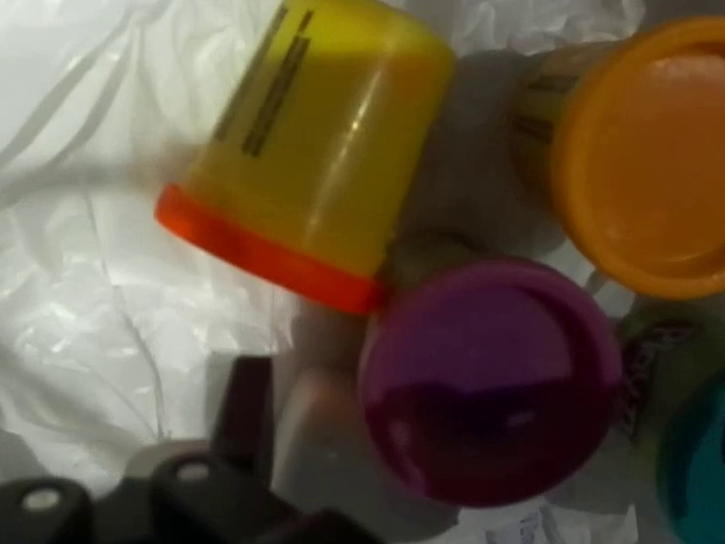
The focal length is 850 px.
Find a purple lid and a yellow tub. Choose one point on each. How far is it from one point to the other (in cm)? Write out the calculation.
Purple lid: at (490, 345), depth ~ 16.5 cm
Yellow tub: at (339, 127), depth ~ 16.2 cm
Offset across the image ~ 5.1 cm
Depth offset = 16.5 - 16.2 = 0.3 cm
Distance = sqrt(offset across the image**2 + depth offset**2) = sqrt(5.1**2 + 0.3**2) = 5.1 cm
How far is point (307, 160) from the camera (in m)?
0.161
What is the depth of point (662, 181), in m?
0.160
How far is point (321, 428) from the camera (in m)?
0.202
